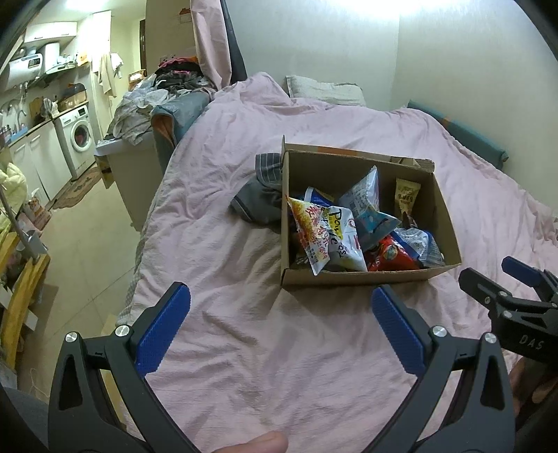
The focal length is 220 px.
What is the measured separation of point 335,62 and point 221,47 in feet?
3.164

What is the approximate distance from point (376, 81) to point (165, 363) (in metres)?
2.079

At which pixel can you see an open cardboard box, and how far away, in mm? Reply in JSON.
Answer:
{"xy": [356, 277], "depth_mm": 247}

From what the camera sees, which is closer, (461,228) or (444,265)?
(444,265)

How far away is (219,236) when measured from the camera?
364 mm

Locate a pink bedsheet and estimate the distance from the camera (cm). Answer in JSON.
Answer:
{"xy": [244, 348], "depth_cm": 22.5}

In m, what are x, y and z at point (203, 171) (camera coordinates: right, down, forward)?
(-0.177, -0.122, 0.464)

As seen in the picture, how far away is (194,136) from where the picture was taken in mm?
468

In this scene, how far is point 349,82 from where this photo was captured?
1.413 meters

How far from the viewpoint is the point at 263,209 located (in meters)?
0.390

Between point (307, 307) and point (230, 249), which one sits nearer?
point (307, 307)

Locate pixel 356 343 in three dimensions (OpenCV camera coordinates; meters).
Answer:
(0.098, 0.153, 0.233)

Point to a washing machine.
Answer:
(78, 134)

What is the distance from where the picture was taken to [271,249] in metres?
0.353

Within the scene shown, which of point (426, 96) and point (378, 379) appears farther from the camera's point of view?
point (426, 96)

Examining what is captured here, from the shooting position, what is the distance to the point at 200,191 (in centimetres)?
44.3

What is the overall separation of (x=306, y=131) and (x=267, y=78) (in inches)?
15.99

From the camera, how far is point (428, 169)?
1.099ft

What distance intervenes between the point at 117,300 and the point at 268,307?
2.971ft

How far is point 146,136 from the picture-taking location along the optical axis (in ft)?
1.954
